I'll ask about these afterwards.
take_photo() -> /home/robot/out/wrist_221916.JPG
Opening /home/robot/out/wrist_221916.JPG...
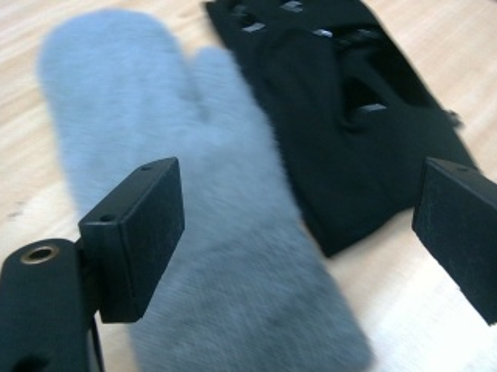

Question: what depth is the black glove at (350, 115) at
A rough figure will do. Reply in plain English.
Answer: Close to 171 millimeters.

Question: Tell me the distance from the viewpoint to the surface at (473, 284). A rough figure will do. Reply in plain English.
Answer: Looks like 78 millimeters.

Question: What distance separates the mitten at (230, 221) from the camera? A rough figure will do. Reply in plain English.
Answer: It's roughly 159 millimeters from the lens.

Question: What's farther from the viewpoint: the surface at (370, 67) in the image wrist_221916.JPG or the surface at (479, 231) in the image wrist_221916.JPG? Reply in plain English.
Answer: I'd go with the surface at (370, 67) in the image wrist_221916.JPG.

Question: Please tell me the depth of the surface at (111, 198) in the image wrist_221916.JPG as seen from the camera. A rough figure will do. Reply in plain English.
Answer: I'd estimate 83 millimeters.

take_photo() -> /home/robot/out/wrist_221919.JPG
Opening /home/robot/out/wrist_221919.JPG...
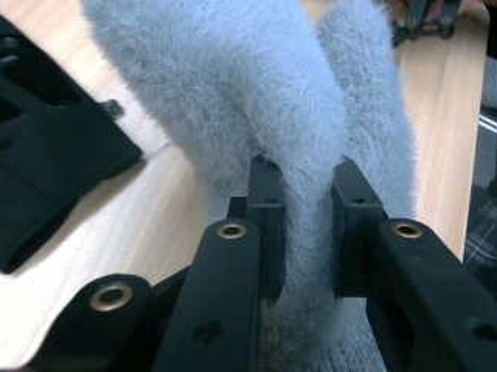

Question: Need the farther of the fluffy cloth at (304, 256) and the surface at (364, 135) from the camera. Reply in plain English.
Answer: I'd go with the surface at (364, 135).

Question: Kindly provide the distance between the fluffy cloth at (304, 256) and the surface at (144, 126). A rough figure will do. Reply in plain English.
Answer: ~162 millimeters

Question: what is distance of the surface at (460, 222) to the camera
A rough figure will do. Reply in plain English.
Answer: 220 millimeters from the camera.

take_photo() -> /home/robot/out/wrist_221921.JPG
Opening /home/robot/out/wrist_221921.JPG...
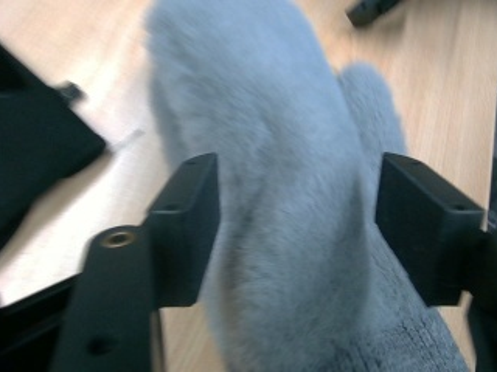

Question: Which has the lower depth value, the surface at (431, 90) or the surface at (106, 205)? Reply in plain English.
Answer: The surface at (106, 205) is closest.

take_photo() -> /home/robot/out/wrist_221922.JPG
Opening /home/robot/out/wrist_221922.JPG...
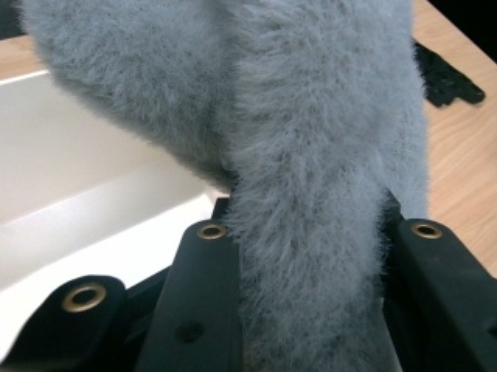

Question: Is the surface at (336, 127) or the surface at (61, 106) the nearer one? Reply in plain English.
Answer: Going with the surface at (336, 127).

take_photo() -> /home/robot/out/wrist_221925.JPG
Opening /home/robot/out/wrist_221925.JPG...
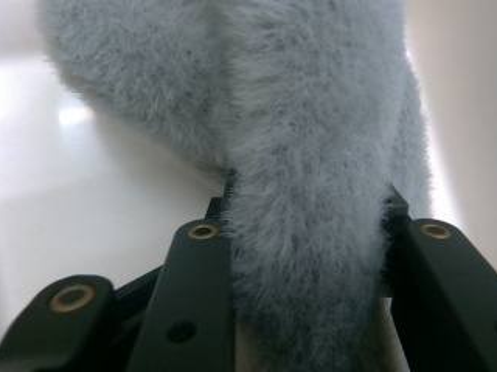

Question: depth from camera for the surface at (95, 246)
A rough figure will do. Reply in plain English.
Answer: Roughly 144 millimeters.

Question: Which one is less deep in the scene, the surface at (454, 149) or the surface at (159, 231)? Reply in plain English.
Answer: The surface at (159, 231).

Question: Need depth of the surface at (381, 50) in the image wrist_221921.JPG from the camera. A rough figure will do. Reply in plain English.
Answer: About 229 millimeters.

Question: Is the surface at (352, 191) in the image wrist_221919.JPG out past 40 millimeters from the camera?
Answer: yes

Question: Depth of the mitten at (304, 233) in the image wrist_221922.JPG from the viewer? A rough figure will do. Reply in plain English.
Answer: The camera is 76 millimeters from the mitten at (304, 233) in the image wrist_221922.JPG.

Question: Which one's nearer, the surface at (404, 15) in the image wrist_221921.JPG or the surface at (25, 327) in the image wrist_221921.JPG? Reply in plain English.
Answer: The surface at (25, 327) in the image wrist_221921.JPG is nearer the lens.

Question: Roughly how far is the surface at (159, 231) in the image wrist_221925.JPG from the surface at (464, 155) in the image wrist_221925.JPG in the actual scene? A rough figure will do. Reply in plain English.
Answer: roughly 164 millimeters

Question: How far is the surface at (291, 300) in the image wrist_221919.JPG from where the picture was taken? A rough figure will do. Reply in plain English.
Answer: Depth: 88 millimeters.

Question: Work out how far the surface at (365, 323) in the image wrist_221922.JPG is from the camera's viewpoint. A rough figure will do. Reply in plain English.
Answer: The surface at (365, 323) in the image wrist_221922.JPG sits about 76 millimeters away.

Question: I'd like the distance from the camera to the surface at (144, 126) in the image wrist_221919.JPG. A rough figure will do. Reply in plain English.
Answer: Maybe 217 millimeters.

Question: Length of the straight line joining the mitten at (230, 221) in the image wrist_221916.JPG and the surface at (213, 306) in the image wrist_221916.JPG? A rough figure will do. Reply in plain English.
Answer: Straight line: 38 millimeters.

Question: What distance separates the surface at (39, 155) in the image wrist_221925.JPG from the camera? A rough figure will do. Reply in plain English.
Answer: Estimated at 144 millimeters.

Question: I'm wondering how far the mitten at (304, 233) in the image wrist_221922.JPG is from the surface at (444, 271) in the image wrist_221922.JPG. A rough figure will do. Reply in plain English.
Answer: Estimated: 29 millimeters.

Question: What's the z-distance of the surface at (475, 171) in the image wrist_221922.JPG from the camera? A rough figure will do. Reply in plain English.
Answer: Roughly 432 millimeters from the viewpoint.

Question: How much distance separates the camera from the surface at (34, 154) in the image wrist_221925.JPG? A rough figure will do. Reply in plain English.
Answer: Somewhere near 144 millimeters.

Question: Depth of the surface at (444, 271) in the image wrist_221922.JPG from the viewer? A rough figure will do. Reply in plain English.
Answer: It's about 60 millimeters away.

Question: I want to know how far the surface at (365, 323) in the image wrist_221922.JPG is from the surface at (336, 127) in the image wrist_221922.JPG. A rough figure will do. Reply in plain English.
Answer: Looks like 46 millimeters.

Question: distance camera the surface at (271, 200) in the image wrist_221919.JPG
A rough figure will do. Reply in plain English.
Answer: It's roughly 84 millimeters from the lens.

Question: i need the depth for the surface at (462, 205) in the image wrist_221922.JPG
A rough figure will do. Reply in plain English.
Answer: About 399 millimeters.

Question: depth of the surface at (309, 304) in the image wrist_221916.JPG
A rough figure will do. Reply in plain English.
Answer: It's 143 millimeters away.

